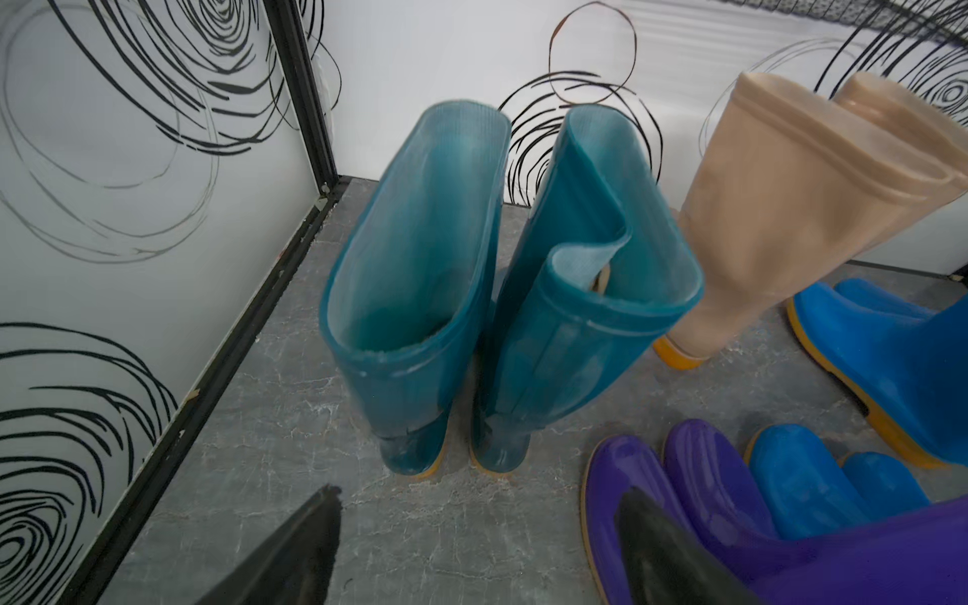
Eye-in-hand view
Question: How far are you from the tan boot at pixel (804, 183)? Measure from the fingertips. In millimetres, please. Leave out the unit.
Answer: 337

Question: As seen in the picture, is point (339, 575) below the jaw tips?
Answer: yes

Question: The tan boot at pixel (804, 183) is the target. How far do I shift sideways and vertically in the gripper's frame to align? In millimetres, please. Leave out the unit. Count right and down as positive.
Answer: (255, -49)

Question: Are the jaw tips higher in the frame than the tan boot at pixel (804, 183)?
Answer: no

